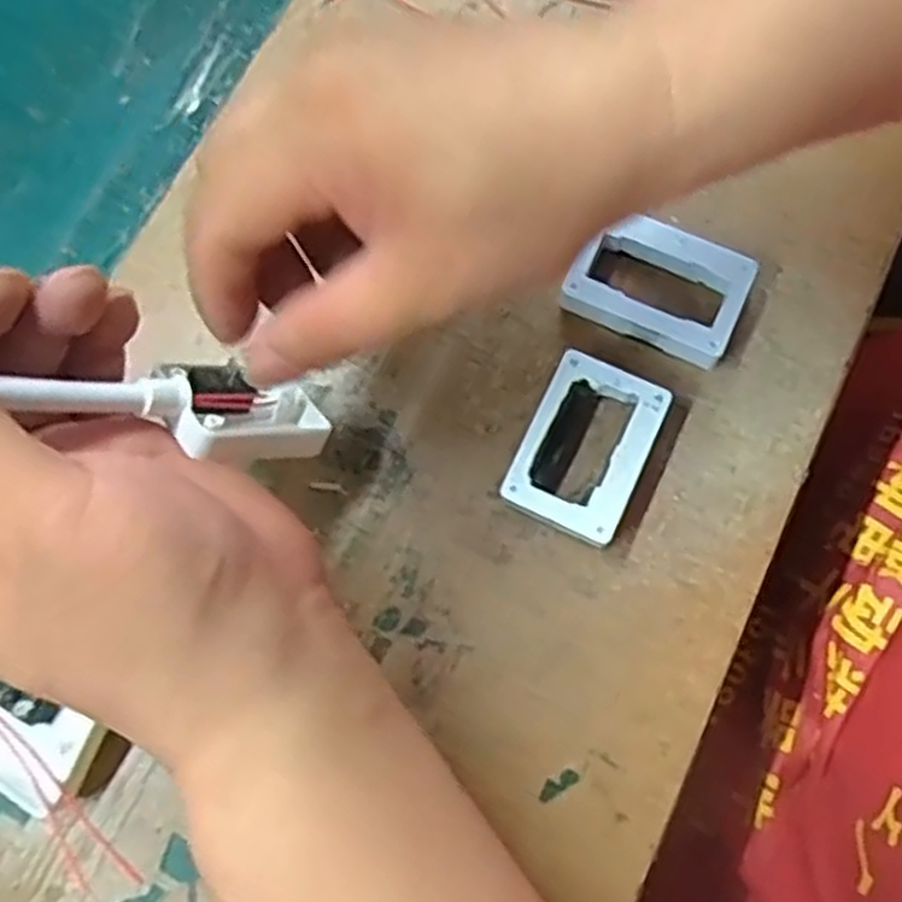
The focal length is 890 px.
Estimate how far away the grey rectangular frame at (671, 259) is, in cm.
32.0
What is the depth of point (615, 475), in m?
0.29
